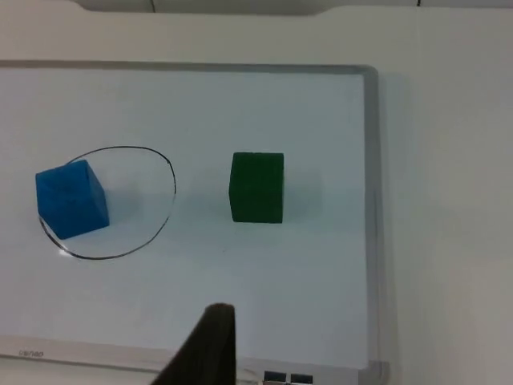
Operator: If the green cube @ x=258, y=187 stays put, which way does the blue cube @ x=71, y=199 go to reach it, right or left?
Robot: right
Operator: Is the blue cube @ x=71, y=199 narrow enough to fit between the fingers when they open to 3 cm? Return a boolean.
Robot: false
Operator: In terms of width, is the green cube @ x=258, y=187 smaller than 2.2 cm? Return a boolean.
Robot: false
